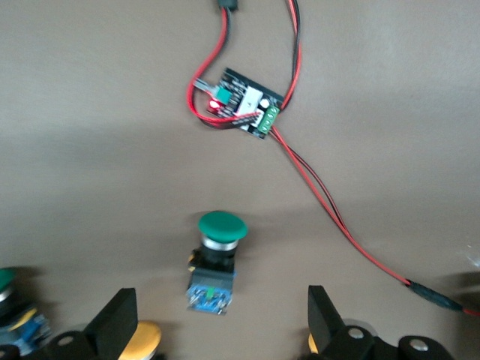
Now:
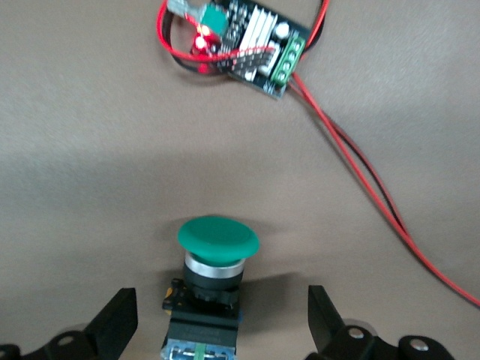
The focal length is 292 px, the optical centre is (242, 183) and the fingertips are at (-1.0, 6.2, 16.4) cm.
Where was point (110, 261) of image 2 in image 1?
[153, 237]
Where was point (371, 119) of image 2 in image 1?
[322, 153]
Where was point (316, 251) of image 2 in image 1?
[285, 234]
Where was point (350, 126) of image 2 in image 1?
[308, 157]
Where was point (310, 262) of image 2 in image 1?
[280, 240]
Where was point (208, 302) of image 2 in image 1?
[215, 264]
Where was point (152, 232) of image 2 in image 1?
[181, 220]
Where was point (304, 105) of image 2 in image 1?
[279, 144]
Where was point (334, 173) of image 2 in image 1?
[298, 186]
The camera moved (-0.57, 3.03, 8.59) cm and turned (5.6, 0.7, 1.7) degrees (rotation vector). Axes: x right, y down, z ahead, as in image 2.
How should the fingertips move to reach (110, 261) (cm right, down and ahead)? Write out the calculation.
Match in image 1: (153, 237)
Lens distortion: small
Without the rotation = (153, 237) rotated by (-5.6, -0.7, -1.7) degrees = (149, 270)
Disparity in x = 149 - 110 = 39 px
Pixels from centre = 149 - 242 = -93 px
Depth = (focal length * move right - pixels from centre * move ahead) / disparity = (292 * (-0.57) - (-93) * 8.59) / 39 = (-166.44 - (-798.87)) / 39 = 632.43 / 39 = 16.2 cm
Right of the camera = (x - centre x) * depth / focal length = (110 - 242) * 16.2 / 292 = -7.3 cm
Down from the camera = (y - centre y) * depth / focal length = (261 - 183) * 16.2 / 292 = 4.3 cm
Offset = (right, down, depth) - fingertips = (-7.3, 4.3, 16.2) - (-1.0, 6.2, 16.4) = (-6.3, -1.9, -0.2) cm
Between the fingers? no
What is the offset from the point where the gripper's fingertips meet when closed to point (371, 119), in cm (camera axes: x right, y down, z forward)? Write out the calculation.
Match in image 1: (322, 153)
Lens distortion: small
Without the rotation = (322, 153) rotated by (-5.6, -0.7, -1.7) degrees = (317, 179)
Disparity in y = 179 - 119 = 60 px
Pixels from centre = 179 - 183 = -4 px
Depth = (focal length * move down - pixels from centre * move ahead) / disparity = (292 * 3.03 - (-4) * 8.59) / 60 = (884.76 - (-34.36)) / 60 = 919.12 / 60 = 15.3 cm
Right of the camera = (x - centre x) * depth / focal length = (371 - 242) * 15.3 / 292 = 6.8 cm
Down from the camera = (y - centre y) * depth / focal length = (119 - 183) * 15.3 / 292 = -3.4 cm
Offset = (right, down, depth) - fingertips = (6.8, -3.4, 15.3) - (-1.0, 6.2, 16.4) = (7.8, -9.6, -1.1) cm
Between the fingers? no
